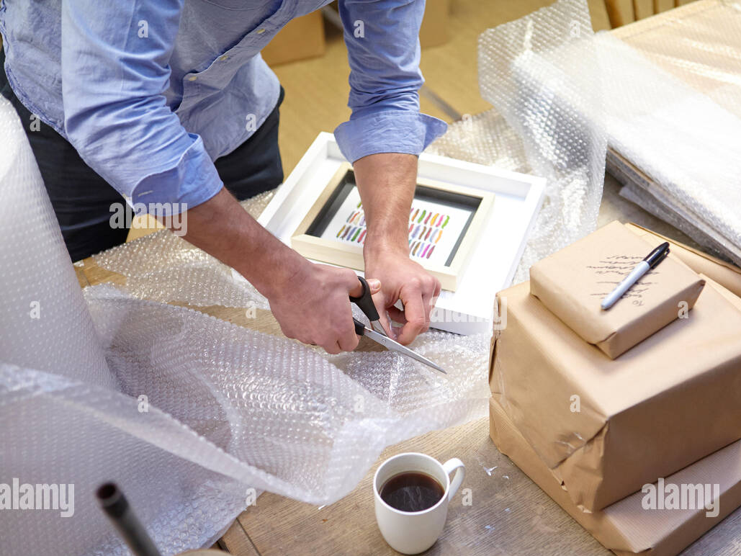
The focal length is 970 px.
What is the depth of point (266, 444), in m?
1.263
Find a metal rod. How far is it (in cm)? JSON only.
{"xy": [146, 553], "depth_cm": 84.5}
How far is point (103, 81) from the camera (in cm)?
118.8
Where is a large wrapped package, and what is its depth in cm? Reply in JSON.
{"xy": [626, 392], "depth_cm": 107.4}
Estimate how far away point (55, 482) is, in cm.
108.9
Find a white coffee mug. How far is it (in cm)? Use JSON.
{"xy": [415, 522], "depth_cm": 114.2}
